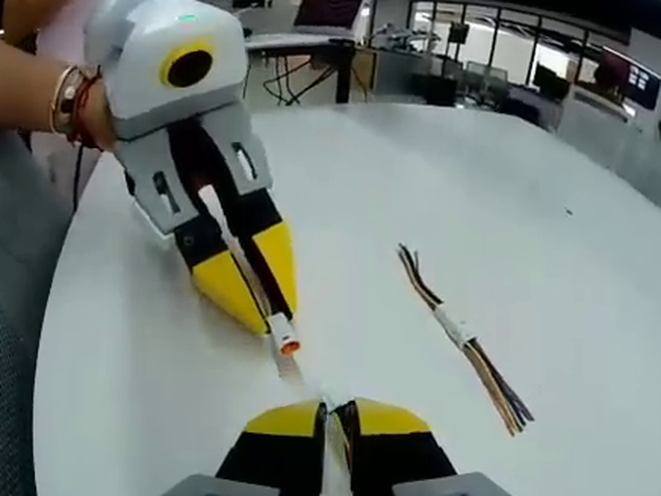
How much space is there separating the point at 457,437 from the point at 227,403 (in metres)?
0.123

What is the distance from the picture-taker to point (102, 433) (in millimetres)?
116

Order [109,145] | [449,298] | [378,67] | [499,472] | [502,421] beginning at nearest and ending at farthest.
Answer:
[499,472], [502,421], [109,145], [449,298], [378,67]

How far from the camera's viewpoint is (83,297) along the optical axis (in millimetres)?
187

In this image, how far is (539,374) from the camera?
16.7cm

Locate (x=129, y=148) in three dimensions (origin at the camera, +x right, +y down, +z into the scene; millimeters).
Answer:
(-110, -56, 145)

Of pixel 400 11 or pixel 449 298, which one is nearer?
pixel 449 298

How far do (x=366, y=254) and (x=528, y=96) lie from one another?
15.326 feet

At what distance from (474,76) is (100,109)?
4.895 m

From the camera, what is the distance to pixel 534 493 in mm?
105

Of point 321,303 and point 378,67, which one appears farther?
point 378,67

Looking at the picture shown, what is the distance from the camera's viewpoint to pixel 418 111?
70.2cm

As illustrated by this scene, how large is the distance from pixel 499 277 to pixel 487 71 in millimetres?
4858

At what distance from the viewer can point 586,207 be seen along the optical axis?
395 mm

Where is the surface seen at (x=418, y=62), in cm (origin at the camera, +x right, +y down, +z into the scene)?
(122.5, -261.4, 383.3)

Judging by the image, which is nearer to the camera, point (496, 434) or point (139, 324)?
point (496, 434)

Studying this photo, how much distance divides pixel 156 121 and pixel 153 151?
17mm

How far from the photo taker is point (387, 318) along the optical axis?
0.201m

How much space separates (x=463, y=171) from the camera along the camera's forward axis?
0.416 m

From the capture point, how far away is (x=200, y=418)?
0.137m

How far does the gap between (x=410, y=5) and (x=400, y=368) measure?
6736mm

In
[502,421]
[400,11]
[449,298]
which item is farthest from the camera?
[400,11]

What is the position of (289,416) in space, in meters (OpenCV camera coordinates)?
(-0.013, 0.055, 0.094)
